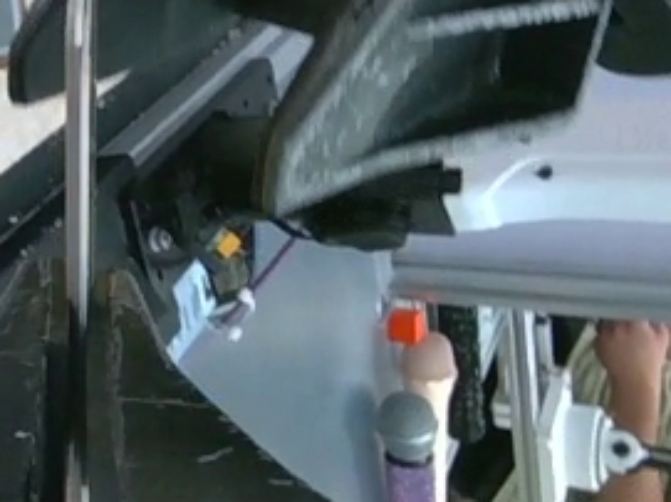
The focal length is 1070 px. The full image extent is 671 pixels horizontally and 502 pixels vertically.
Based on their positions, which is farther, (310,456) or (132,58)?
(310,456)

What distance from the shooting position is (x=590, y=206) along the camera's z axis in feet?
1.802

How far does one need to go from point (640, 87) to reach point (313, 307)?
13.36 inches

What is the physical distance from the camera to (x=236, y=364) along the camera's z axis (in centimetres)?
69.5

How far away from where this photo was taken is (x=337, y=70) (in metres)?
0.165

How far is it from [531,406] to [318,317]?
76.6 centimetres

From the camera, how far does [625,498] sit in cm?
158.9

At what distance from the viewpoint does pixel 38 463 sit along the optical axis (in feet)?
0.262

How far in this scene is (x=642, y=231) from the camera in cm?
92.6

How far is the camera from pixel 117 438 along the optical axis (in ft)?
0.282

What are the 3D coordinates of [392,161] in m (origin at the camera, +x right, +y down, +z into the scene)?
(0.009, -0.015, 0.188)

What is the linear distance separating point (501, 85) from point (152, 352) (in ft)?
0.421

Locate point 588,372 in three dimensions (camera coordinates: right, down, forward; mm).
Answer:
(354, 173, 1714)

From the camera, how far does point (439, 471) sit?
1006mm

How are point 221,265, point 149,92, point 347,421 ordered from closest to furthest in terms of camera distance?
point 149,92
point 221,265
point 347,421

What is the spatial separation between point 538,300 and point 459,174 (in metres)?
0.451

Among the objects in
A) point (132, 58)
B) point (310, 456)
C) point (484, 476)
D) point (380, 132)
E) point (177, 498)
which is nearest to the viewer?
point (177, 498)

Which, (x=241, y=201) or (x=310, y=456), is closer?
(x=241, y=201)

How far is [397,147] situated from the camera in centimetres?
18.8

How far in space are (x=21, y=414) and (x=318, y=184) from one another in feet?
0.297

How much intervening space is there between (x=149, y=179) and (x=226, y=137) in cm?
6.4

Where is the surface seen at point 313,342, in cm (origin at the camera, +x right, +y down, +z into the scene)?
(-1.9, 6.7, 81.4)

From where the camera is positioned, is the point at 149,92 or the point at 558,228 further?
the point at 558,228
